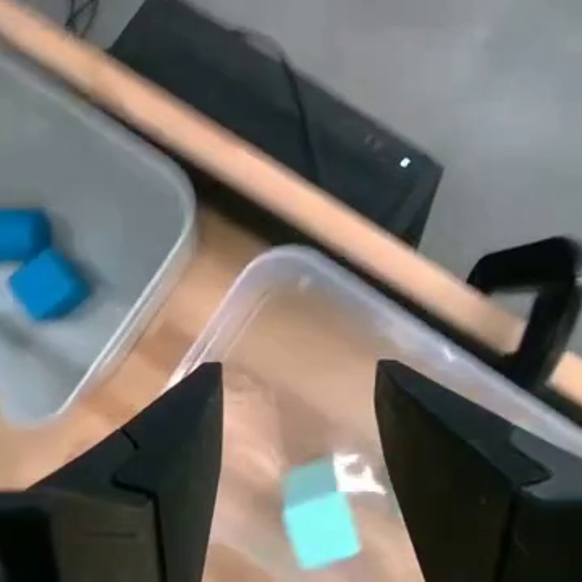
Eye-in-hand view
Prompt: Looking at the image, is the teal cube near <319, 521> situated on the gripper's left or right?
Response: Right for the teal cube near <319, 521>.

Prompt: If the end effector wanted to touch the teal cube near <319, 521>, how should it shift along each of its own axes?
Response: Shift 1.9 centimeters right, 13.2 centimeters down and 9.8 centimeters forward.

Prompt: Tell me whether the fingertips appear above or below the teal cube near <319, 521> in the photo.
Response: In the photo, the fingertips are above the teal cube near <319, 521>.

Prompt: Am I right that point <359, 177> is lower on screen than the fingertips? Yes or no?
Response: No.

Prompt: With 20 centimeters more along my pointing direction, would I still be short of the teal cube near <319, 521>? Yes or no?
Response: no

